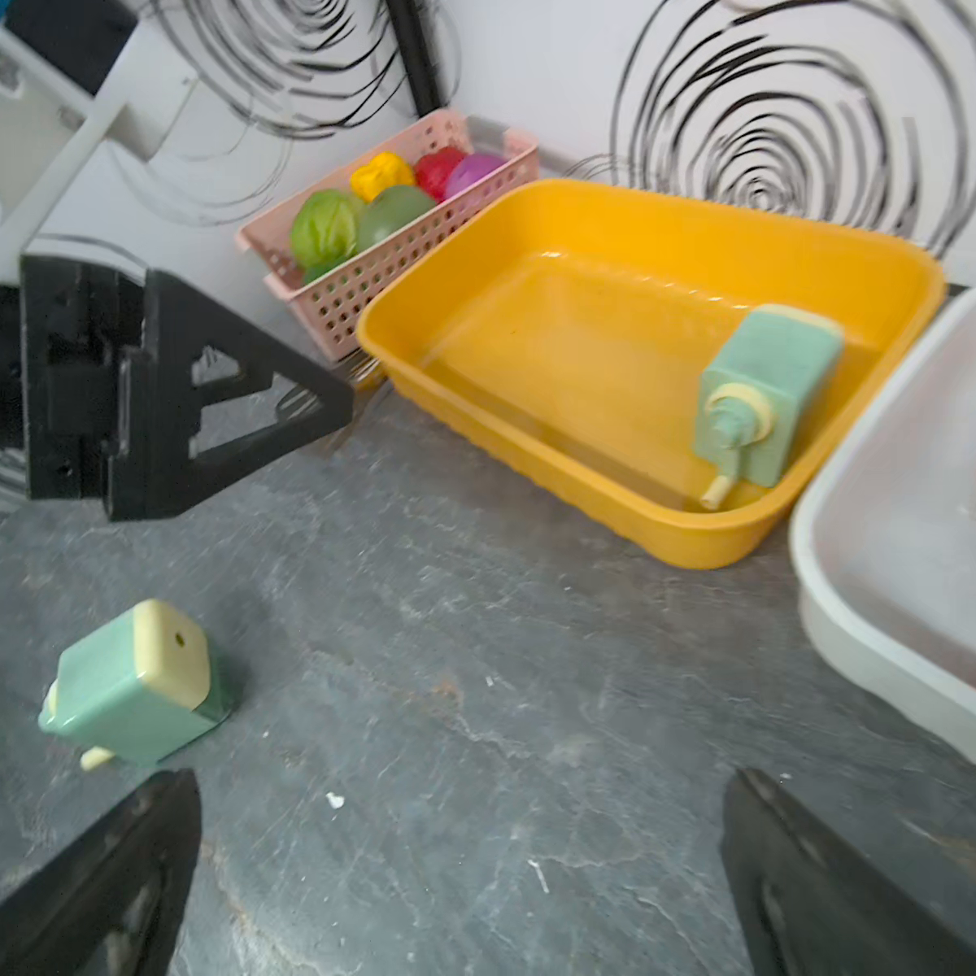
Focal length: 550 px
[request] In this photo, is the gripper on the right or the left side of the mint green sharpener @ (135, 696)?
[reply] Right.
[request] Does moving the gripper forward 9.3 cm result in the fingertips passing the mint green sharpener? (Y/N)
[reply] N.
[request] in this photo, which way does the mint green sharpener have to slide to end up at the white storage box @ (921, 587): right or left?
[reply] Right.
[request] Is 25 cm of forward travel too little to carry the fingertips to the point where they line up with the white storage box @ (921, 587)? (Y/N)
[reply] N.
